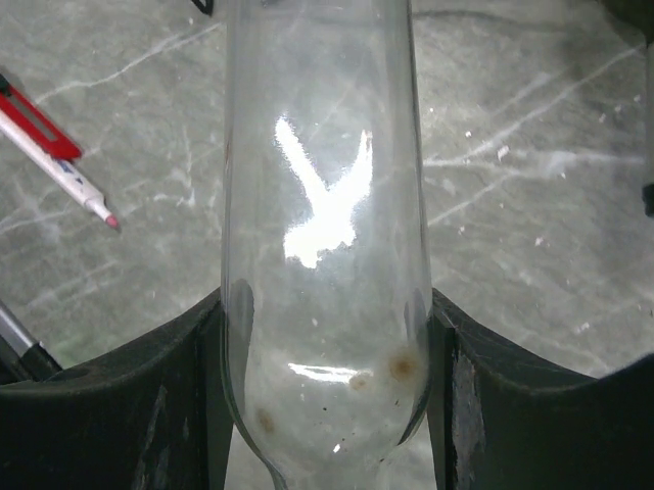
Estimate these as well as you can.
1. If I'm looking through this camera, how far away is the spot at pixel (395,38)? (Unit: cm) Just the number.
13
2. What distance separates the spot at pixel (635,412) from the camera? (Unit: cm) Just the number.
4
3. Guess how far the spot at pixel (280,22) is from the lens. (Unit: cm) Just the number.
12
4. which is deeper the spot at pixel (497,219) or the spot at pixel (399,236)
spot at pixel (497,219)
